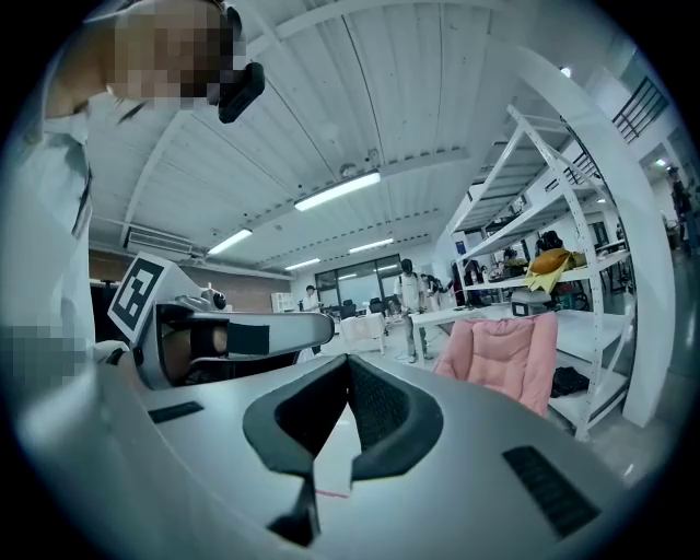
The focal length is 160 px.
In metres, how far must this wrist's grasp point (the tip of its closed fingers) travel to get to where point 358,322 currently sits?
3.16

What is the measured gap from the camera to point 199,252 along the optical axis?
3031mm

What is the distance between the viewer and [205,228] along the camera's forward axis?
242.8cm

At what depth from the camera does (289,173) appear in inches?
73.91

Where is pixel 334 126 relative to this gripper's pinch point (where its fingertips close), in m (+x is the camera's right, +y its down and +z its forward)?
(-0.156, -1.597, 1.234)

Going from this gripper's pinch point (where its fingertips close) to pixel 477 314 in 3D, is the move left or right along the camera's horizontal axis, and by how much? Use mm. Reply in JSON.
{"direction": "right", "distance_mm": 1452}

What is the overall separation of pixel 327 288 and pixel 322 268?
0.60 meters

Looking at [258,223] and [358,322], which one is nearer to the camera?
[258,223]

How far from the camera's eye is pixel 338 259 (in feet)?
15.58

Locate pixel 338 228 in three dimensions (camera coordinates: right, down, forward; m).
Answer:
(-0.265, -1.131, 3.704)

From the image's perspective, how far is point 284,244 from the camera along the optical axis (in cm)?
396.2

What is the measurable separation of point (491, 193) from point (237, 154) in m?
2.65

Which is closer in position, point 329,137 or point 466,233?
point 329,137

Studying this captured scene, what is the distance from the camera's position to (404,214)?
11.620ft

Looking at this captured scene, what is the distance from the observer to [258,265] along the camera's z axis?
458.5 cm

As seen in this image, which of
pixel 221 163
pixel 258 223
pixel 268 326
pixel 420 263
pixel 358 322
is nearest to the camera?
pixel 268 326

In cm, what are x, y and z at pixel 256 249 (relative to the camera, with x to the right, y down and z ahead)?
(-238.4, -69.7, 386.6)

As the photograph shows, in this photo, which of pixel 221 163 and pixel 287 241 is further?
pixel 287 241

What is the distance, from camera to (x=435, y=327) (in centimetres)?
368.3

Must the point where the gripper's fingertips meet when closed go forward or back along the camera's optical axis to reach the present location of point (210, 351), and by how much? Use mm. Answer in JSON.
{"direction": "back", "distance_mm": 25}

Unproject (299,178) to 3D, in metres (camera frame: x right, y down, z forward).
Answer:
(-0.696, -1.347, 2.017)

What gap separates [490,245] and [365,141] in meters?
1.77

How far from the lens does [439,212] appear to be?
11.516ft

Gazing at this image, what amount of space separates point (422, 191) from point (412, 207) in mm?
541

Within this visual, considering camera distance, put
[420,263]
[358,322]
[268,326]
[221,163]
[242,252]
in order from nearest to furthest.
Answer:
[268,326] → [221,163] → [358,322] → [242,252] → [420,263]

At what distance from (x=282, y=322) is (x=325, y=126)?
1999mm

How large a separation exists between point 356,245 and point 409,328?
8.291 ft
